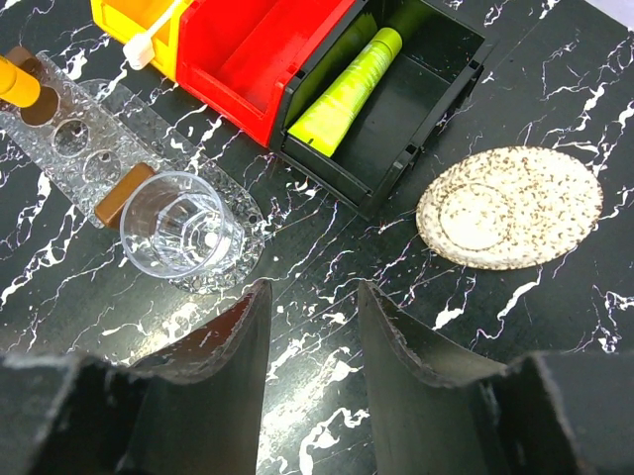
<question>distance left right from fingers to the yellow bin at (x=124, y=19)?
a: right 8 in
b: left 8 in</question>
<answer>b</answer>
<question>What's the along-axis gap between the gripper tips and the light green toothpaste tube at (x=322, y=128)?
a: 9 in
b: 17 in</question>
<answer>a</answer>
<question>Ignoring left-right and up-down, how far ahead of the fingers along the gripper's pointing direction is the yellow bin at (x=124, y=19)?
a: 13 in
b: 23 in
c: 40 in</question>
<answer>a</answer>
